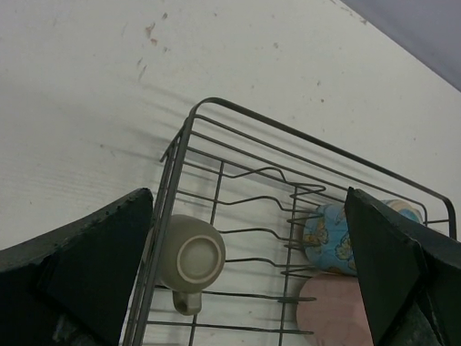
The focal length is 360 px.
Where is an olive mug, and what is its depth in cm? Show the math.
Position in the image: (191, 259)
Endpoints: (179, 311), (202, 220)
Apparent size = sqrt((202 - 179)^2 + (311 - 220)^2) = 94 px
Actual size: about 8.2 cm
Distance from the camera = focal length * actual size / apparent size = 360 * 8.2 / 94 = 31.4 cm
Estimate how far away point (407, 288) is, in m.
0.095
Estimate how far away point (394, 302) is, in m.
0.104
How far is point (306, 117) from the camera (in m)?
0.518
